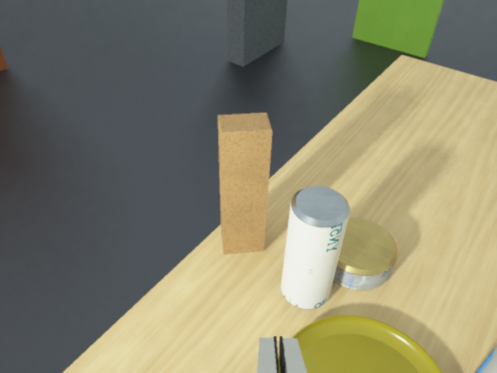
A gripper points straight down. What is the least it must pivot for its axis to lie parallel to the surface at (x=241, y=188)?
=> 0°
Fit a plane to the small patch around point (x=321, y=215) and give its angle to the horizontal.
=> 1°
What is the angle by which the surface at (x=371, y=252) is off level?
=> 0°
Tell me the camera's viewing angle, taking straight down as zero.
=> 48°
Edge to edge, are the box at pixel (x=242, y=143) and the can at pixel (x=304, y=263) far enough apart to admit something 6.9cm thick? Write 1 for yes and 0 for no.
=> 0
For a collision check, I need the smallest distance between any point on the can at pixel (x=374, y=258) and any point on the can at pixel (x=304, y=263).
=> 0.5cm
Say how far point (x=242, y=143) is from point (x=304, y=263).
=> 12.8cm
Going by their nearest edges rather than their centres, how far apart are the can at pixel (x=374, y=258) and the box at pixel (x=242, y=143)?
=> 6.4cm
